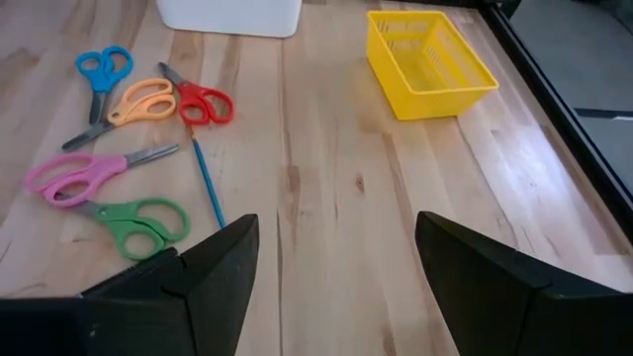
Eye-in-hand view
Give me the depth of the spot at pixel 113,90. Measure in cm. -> I'd estimate 35.1 cm.
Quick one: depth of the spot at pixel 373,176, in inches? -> About 13.2 in.
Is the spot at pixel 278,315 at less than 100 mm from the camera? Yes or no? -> no
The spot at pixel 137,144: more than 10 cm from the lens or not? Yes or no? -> yes
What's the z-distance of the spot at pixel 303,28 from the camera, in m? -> I'd estimate 0.465 m.
